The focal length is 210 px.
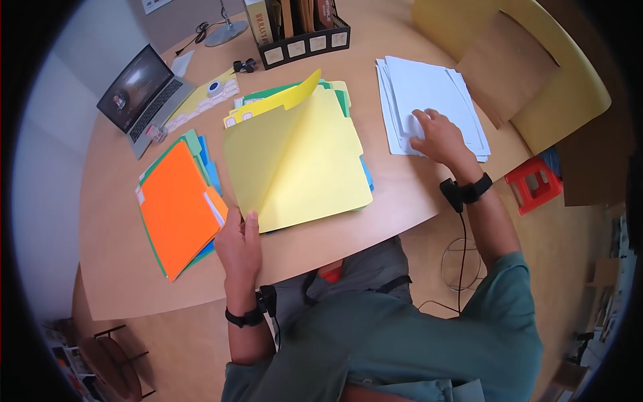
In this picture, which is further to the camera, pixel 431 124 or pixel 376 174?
pixel 376 174

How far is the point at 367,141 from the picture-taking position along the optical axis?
437 mm

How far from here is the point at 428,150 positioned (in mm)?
360

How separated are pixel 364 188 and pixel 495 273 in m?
0.291

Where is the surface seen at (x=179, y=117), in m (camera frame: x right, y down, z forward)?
(-0.462, -0.269, 0.481)

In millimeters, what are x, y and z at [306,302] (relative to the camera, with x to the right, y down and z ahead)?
(-57, 272, 517)

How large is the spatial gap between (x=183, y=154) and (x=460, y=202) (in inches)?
25.89

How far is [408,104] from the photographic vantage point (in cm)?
44.2

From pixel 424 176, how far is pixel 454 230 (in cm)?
94.8

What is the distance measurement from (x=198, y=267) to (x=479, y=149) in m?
0.740

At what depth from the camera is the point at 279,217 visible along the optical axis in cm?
37.7

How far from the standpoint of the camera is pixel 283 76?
1.613ft

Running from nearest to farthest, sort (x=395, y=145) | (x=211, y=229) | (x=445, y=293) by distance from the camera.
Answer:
(x=211, y=229)
(x=395, y=145)
(x=445, y=293)

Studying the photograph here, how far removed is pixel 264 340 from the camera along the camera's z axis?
0.335 meters

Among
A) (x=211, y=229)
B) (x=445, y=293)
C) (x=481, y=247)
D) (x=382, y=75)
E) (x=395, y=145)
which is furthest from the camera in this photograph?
(x=445, y=293)

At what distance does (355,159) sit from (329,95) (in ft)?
0.590

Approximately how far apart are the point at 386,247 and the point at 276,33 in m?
0.715

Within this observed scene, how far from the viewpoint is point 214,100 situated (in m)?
0.486

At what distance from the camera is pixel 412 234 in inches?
45.21

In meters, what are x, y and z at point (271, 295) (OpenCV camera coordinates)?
(-0.106, 0.177, 0.356)

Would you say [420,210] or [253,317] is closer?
[253,317]

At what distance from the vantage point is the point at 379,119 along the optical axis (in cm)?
44.9

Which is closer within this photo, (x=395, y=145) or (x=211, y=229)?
(x=211, y=229)
